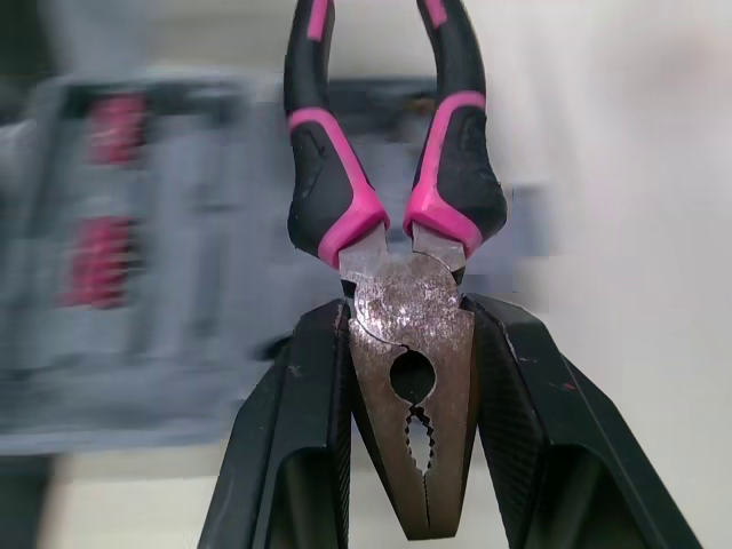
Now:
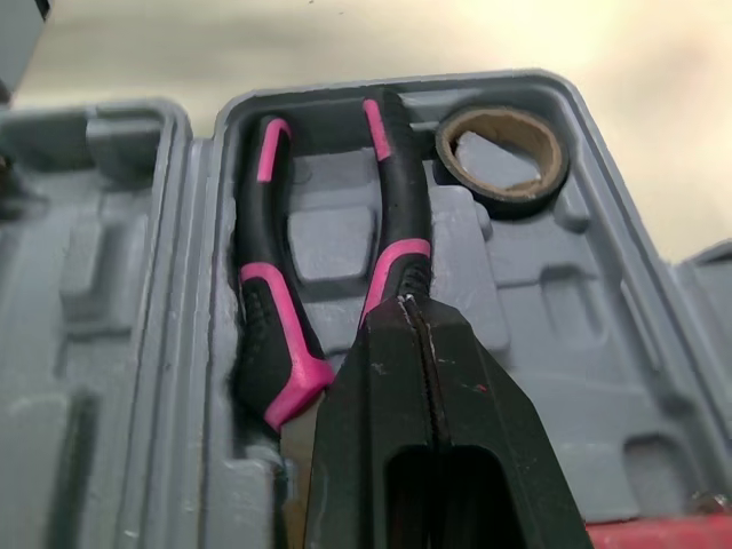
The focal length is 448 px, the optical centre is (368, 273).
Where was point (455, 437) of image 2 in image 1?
on the gripper
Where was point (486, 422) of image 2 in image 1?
on the gripper
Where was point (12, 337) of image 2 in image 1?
[171, 205]
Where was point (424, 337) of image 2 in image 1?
on the gripper
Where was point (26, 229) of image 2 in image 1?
[168, 148]
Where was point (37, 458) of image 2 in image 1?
[196, 258]
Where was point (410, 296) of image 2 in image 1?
on the gripper
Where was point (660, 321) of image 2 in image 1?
hidden
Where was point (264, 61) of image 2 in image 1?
hidden
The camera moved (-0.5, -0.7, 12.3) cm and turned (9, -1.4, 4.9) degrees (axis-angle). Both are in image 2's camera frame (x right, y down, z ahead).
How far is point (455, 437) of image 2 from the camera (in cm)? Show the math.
In image 1: it moves with the camera, so can't triangulate
Depth by eye: about 5.6 cm
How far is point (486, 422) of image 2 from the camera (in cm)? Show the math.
In image 1: it moves with the camera, so can't triangulate
Depth by eye: about 5.8 cm
